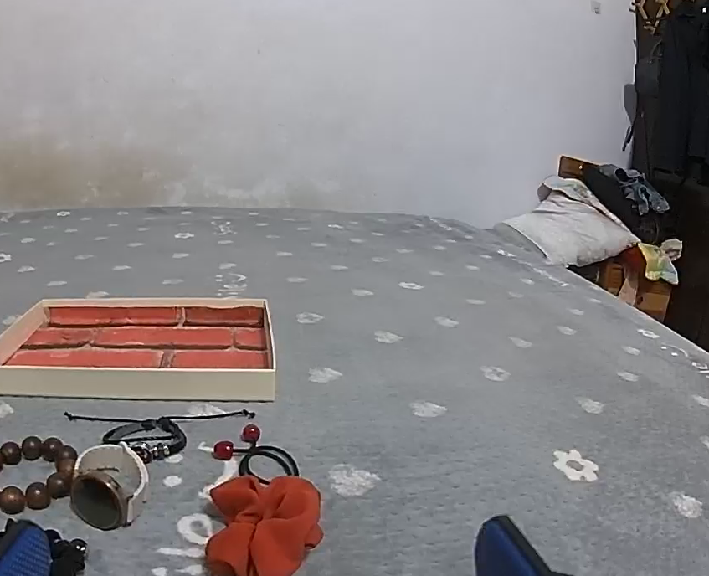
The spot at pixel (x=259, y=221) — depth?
1.54m

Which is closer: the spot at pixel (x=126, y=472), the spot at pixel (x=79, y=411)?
the spot at pixel (x=126, y=472)

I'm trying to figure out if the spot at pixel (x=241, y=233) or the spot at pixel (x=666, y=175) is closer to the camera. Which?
the spot at pixel (x=241, y=233)

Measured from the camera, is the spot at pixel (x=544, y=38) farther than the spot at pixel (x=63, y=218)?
yes

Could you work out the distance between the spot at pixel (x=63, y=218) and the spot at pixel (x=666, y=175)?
2.25m

